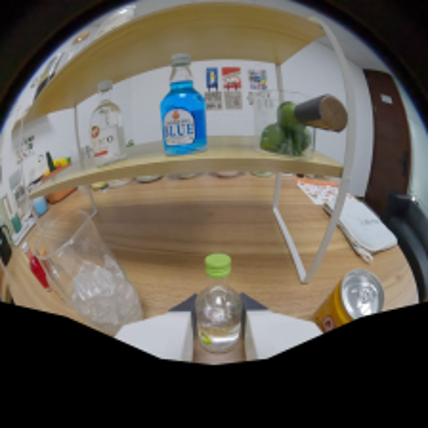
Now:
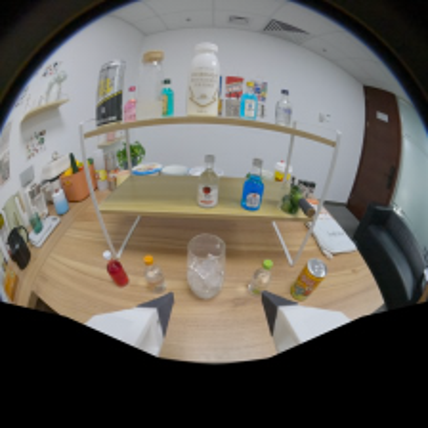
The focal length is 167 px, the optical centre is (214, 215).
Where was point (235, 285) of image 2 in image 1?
hidden
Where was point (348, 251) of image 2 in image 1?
[389, 246]
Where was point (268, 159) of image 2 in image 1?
hidden
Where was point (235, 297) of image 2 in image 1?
hidden
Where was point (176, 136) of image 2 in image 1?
hidden
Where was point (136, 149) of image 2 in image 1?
hidden
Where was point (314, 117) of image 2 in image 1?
hidden
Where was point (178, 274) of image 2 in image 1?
hidden
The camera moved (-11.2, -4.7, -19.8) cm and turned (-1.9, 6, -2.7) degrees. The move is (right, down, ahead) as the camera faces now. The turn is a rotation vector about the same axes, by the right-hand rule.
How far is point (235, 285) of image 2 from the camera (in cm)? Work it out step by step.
Same point in image 1: hidden, so can't triangulate
Depth by eye: about 35.4 cm
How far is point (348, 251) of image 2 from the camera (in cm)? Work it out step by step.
Same point in image 1: (389, 246)
Lens distortion: too large to triangulate
Depth by eye: about 42.8 cm
